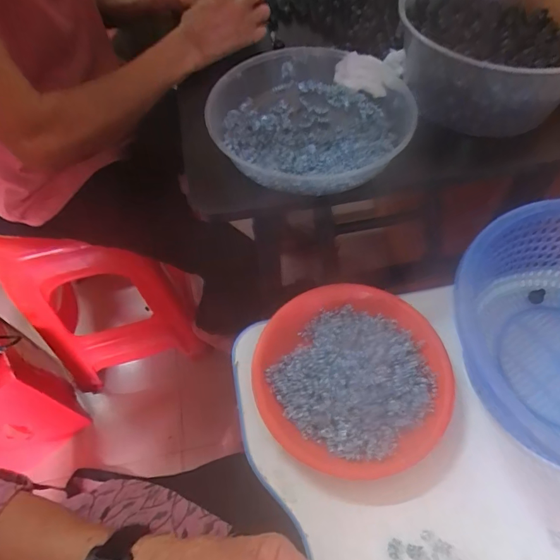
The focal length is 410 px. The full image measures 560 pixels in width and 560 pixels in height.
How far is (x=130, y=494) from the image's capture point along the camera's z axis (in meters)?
0.46

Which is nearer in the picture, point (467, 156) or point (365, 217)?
point (467, 156)

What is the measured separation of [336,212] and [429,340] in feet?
0.78

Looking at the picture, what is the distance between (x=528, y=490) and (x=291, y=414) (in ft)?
0.74

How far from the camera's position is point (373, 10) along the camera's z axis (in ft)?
1.96

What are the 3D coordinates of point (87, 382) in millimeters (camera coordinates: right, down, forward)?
(-477, 253, 1047)

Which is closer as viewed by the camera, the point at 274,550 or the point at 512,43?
the point at 274,550

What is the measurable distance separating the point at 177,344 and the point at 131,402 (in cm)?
21.5

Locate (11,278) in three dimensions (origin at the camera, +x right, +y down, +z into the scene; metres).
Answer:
(-0.480, -0.003, 0.757)

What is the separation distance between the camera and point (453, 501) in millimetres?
364

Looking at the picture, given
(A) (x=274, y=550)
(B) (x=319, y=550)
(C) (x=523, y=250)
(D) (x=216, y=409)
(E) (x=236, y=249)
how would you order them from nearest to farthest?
(A) (x=274, y=550) → (B) (x=319, y=550) → (C) (x=523, y=250) → (E) (x=236, y=249) → (D) (x=216, y=409)

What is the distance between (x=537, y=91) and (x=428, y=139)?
4.73 inches

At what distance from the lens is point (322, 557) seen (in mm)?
349

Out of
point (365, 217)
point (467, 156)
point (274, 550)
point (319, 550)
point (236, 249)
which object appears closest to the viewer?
point (274, 550)

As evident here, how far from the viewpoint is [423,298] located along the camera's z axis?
18.92 inches

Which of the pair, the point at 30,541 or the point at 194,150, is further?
the point at 194,150

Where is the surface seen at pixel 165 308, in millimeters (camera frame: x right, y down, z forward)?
(-247, 60, 904)

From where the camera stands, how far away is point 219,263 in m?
0.75

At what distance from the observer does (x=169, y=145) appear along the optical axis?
601 millimetres

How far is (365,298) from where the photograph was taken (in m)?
0.46

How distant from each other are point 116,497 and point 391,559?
0.29m

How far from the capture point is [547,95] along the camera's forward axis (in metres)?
0.43

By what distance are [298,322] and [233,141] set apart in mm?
213
